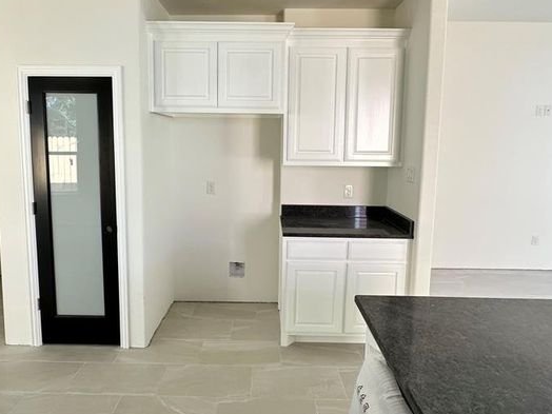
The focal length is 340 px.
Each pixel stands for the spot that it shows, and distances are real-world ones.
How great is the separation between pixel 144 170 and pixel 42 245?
0.98 meters

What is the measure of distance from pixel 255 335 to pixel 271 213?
3.66 feet

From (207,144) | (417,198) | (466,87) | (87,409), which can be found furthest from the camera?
(466,87)

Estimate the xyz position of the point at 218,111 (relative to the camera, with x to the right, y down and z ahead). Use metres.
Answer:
(-0.47, -0.79, 2.68)

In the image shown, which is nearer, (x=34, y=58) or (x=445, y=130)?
(x=34, y=58)

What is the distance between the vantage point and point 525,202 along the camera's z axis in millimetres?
4284

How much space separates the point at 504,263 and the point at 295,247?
3138 millimetres

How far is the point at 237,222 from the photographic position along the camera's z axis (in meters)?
3.46

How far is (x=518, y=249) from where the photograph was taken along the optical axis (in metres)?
4.38

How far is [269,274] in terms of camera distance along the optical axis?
356cm

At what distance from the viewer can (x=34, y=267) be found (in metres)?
2.62

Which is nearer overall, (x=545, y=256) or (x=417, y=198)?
(x=417, y=198)

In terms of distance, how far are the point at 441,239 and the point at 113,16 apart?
13.8ft

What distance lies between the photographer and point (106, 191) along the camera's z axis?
254 centimetres

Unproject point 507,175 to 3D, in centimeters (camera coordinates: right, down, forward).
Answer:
(276, -41, 422)

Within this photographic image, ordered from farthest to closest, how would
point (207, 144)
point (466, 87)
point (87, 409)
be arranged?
point (466, 87) > point (207, 144) > point (87, 409)

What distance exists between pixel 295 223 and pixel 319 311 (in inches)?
28.7

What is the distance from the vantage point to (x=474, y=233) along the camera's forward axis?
4.35 m

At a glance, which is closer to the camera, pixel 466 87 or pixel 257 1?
pixel 257 1

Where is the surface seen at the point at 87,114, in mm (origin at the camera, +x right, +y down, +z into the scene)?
(-1414, -704, 2432)

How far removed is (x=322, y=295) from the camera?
2807mm

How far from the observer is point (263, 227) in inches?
137

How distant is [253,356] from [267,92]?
2.06 metres
